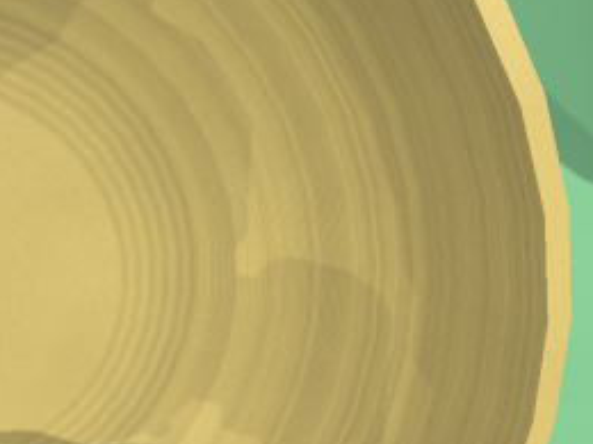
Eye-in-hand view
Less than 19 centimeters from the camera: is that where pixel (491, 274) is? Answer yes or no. Yes
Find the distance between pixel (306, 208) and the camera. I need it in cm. 15.5 centimeters
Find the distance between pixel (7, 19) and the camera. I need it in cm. 14.5 centimeters
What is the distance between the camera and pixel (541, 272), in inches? 5.1 inches
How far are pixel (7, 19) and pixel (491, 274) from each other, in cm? 7.9 centimeters
